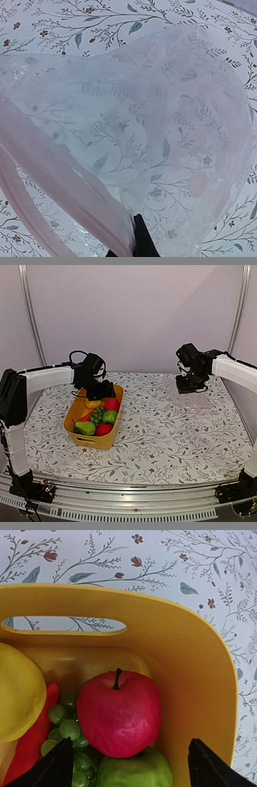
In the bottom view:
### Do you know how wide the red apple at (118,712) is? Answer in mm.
about 68 millimetres

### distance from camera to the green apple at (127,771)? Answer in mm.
about 130 millimetres

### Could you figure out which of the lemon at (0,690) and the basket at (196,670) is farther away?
the basket

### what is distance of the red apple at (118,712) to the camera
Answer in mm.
about 124 millimetres

